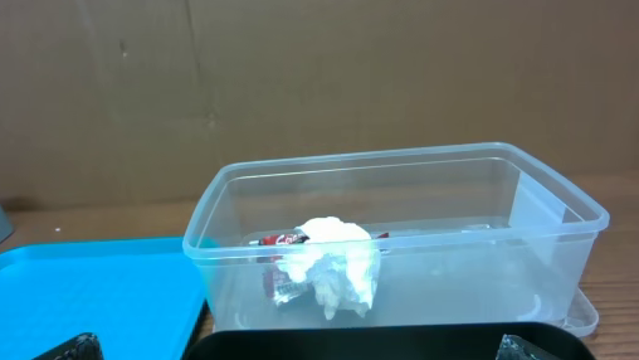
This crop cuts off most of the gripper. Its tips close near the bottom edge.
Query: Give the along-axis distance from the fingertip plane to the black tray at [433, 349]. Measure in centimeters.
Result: 15.6 centimeters
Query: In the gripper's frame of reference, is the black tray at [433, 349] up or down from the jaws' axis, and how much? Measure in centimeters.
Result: Down by 14.6 centimeters
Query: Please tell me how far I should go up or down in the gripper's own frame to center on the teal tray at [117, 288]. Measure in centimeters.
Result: Down by 19.4 centimeters
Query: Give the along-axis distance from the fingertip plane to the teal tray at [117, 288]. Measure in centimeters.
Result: 29.3 centimeters
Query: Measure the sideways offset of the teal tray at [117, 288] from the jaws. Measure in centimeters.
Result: Left by 19.7 centimeters
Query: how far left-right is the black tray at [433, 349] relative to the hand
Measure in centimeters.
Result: Right by 9.8 centimeters
